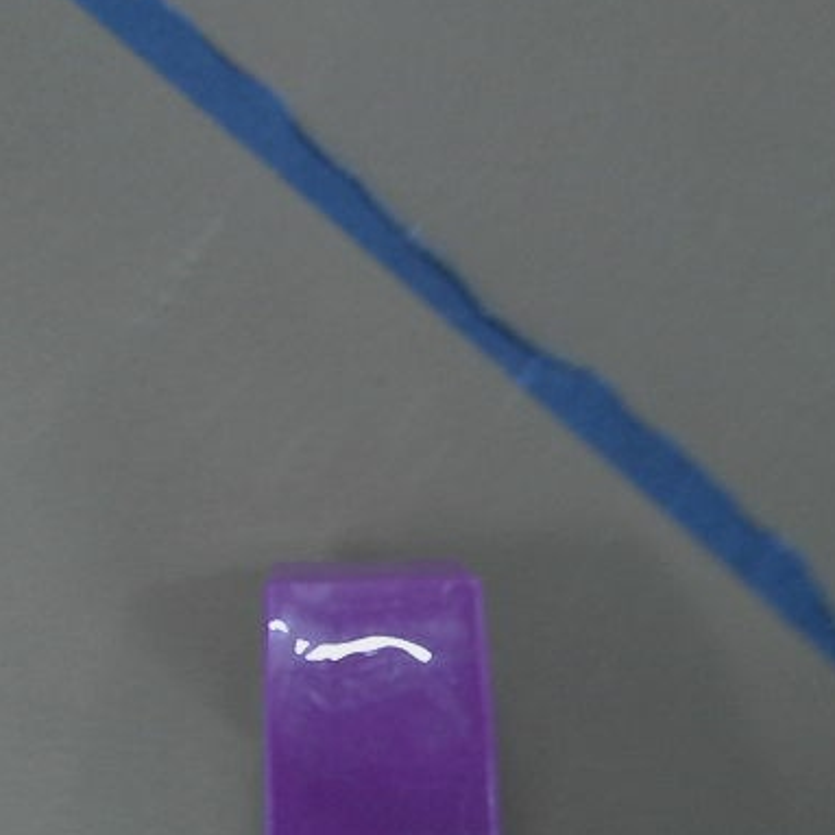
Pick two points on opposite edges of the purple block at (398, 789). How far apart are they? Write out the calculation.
True span ~ 3.0 cm
Edge pixels: (269, 789), (495, 789)
Span in the image = 495 - 269 = 226 px
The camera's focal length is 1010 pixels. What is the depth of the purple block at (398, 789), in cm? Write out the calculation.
Distance from the camera = focal length * true span / span in the image = 1010 * 3.0 / 226 = 13.4 cm
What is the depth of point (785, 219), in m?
0.19
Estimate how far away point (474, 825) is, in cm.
13.5
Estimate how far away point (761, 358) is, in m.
0.19
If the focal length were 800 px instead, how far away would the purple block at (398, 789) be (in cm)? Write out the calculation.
Distance from the camera = focal length * true span / span in the image = 800 * 3.0 / 226 = 10.6 cm
